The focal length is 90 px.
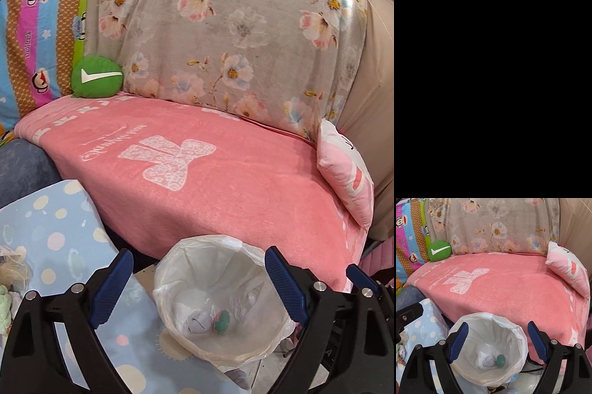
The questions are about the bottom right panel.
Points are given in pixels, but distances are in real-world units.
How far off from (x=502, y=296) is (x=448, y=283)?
1.112 ft

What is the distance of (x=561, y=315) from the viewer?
0.901 feet

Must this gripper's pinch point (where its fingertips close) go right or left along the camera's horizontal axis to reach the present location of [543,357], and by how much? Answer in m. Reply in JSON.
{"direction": "right", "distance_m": 0.038}

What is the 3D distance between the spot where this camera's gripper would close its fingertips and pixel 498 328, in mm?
237

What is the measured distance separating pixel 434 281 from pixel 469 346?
502 millimetres

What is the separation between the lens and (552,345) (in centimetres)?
6.5

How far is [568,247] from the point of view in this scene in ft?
1.66

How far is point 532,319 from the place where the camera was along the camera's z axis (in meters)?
0.28

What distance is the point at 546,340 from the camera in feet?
0.24

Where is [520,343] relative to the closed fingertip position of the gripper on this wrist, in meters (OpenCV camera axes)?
(0.070, 0.099, 0.115)

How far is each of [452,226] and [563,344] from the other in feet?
4.48

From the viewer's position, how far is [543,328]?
264mm

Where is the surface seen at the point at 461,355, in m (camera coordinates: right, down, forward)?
(-0.125, 0.218, 0.283)

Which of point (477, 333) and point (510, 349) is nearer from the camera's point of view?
point (510, 349)

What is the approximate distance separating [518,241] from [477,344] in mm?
848

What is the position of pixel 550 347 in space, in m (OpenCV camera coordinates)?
(0.052, 0.048, 0.066)

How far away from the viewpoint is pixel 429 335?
11.77 inches

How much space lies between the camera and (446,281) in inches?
21.27

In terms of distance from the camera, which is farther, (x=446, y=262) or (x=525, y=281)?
(x=446, y=262)

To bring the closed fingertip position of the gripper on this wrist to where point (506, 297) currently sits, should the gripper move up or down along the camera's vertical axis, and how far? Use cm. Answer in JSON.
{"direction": "up", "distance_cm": 3.3}

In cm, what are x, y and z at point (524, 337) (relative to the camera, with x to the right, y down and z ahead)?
(9.0, 12.4, 24.7)

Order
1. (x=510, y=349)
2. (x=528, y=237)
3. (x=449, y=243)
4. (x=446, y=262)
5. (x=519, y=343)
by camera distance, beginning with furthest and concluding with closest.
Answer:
(x=449, y=243) → (x=446, y=262) → (x=528, y=237) → (x=510, y=349) → (x=519, y=343)

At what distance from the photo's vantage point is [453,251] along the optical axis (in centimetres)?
108.5

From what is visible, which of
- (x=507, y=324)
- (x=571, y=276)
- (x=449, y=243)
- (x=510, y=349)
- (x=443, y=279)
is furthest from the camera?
(x=449, y=243)

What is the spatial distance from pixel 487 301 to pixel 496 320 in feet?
0.30

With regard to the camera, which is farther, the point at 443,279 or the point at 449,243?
the point at 449,243

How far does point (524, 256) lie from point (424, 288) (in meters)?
0.85
